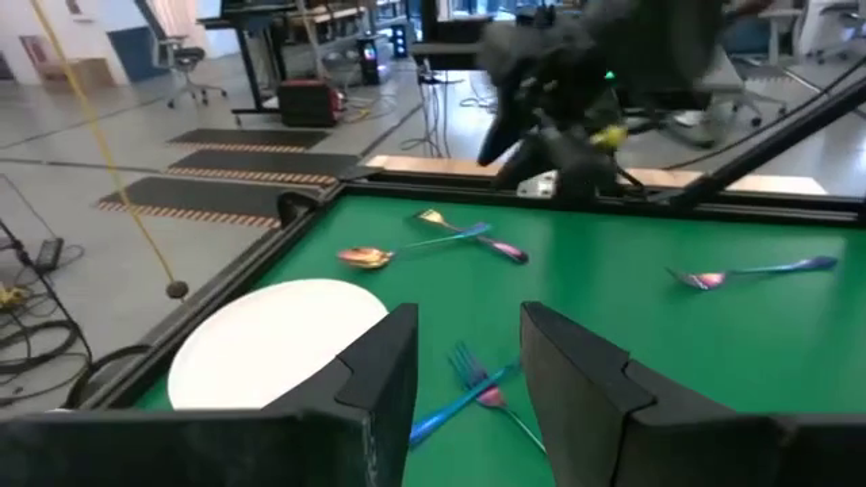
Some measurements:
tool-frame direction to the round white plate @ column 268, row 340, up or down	down
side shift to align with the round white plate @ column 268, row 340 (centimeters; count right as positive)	-17.8
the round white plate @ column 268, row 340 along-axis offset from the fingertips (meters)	0.280
